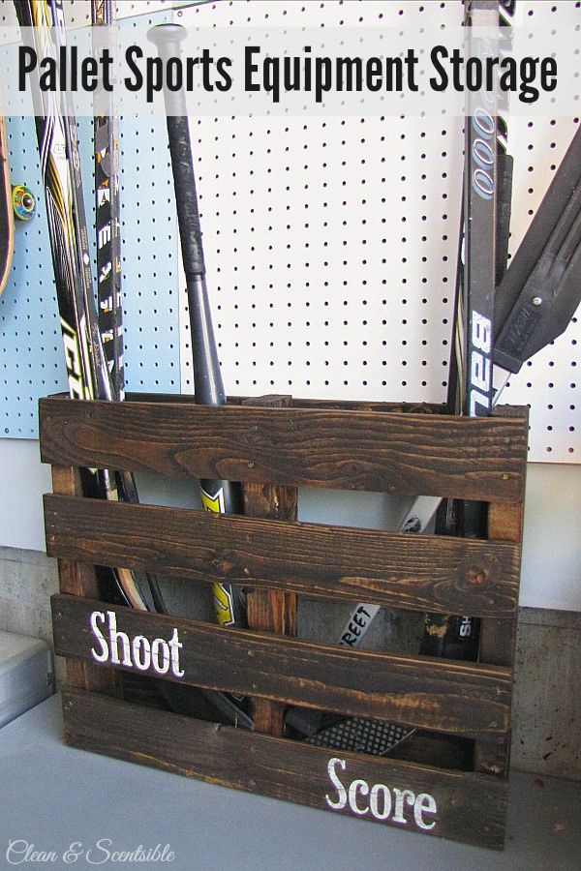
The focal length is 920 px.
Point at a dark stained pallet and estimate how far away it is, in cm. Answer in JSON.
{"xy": [295, 448], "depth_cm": 120.4}
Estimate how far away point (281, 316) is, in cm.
145.3
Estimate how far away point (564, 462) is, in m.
1.319
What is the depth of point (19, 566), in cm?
175.0
